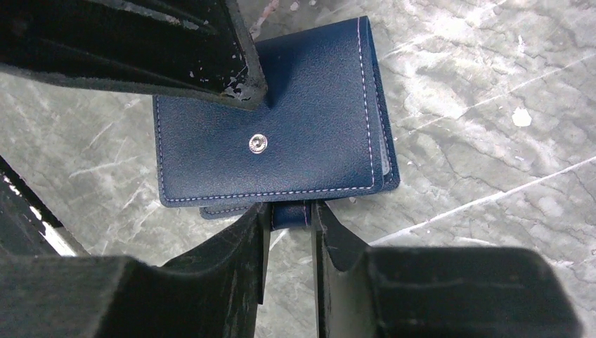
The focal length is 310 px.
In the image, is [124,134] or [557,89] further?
[124,134]

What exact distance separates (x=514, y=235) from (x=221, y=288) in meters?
0.13

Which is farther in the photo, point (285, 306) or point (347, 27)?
point (285, 306)

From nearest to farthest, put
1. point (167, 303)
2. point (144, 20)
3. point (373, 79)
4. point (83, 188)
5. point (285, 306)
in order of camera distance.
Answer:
1. point (167, 303)
2. point (144, 20)
3. point (373, 79)
4. point (285, 306)
5. point (83, 188)

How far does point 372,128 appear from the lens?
121mm

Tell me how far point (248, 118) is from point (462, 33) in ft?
0.32

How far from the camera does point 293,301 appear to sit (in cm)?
16.4

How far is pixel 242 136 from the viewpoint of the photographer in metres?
0.14

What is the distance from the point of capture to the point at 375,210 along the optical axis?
14.7cm

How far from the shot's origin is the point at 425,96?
0.14m

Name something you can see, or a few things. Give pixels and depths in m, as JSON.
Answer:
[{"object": "card holder", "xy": [281, 134], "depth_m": 0.130}]

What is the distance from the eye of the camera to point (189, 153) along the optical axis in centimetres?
14.1

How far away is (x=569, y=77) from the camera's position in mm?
122

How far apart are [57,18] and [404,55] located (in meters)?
0.12

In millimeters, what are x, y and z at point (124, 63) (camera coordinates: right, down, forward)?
(-52, -30, 87)

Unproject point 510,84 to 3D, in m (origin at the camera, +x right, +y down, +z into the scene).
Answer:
(0.087, -0.035, 0.127)

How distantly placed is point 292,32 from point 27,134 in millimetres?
184

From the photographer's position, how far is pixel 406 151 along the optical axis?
0.14 m
